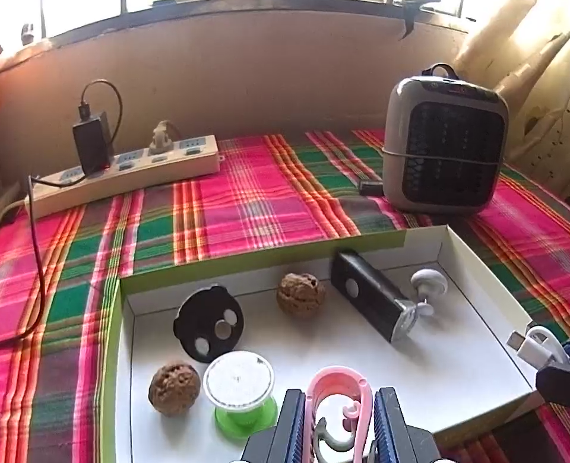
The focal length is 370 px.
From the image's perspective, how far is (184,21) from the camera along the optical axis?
1.575ft

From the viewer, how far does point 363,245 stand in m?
0.26

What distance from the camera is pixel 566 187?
2.043 feet

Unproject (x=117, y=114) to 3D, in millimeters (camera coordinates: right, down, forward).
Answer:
(-267, -195, 523)

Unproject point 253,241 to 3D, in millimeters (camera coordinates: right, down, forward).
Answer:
(-27, 8, 311)

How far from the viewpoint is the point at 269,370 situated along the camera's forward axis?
0.16m

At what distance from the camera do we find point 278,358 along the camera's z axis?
208 mm

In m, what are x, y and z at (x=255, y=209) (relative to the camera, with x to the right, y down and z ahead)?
(-0.029, -0.021, 0.354)

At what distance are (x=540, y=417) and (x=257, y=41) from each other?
57.7 centimetres

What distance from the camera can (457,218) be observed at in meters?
0.34

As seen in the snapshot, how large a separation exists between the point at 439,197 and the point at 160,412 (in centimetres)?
29.4

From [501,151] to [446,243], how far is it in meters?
0.13

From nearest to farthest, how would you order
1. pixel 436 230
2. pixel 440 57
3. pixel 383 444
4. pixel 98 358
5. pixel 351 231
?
pixel 383 444
pixel 98 358
pixel 436 230
pixel 351 231
pixel 440 57

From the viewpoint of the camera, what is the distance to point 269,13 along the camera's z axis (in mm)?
496

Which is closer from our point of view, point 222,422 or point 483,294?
point 222,422

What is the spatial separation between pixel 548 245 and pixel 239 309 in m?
0.32

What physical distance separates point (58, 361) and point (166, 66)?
0.45 metres

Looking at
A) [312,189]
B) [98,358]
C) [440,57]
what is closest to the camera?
[98,358]

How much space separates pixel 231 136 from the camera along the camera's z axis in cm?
58.0

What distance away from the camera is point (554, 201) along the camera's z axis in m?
0.41

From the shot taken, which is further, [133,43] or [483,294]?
[133,43]

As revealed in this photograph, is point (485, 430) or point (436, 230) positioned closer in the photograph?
point (485, 430)

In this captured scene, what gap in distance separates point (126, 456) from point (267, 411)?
8.0cm
